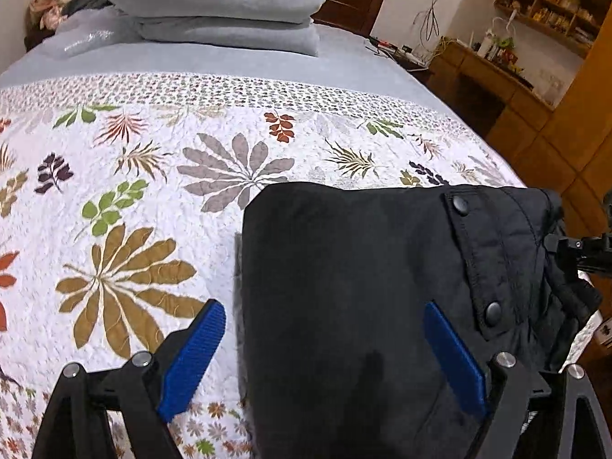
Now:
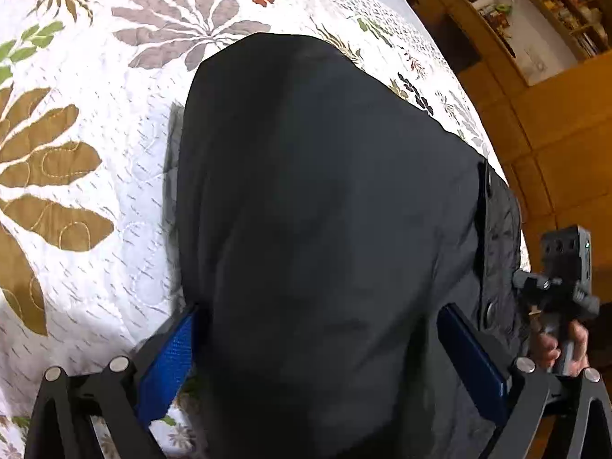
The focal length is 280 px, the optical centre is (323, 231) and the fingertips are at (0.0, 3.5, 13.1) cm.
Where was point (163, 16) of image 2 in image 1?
[215, 169]
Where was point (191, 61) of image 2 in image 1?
[242, 202]
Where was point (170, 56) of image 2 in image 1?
[227, 200]
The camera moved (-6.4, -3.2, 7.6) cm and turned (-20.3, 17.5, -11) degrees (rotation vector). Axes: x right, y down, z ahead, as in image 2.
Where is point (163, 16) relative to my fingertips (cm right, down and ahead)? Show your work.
Same point in image 1: (215, 169)
Lens distortion: too large to triangulate
Depth ≈ 15.9 cm
Right of the camera ≈ -14.1 cm
Down from the camera ≈ -18.8 cm
From the fingertips = (right, down, depth) - fingertips = (-14.1, -18.8, 15.9) - (0.0, 3.5, 13.1) = (-14.1, -22.3, 2.8) cm
Between the fingers? no
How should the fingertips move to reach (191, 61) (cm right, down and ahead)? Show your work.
Same point in image 1: (242, 202)
Lens distortion: too large to triangulate
Depth ≈ 16.6 cm
Right of the camera ≈ -10.0 cm
Down from the camera ≈ -12.8 cm
From the fingertips = (right, down, depth) - fingertips = (-10.0, -12.8, 16.6) - (0.0, 3.5, 13.1) = (-10.0, -16.3, 3.5) cm
Between the fingers? no
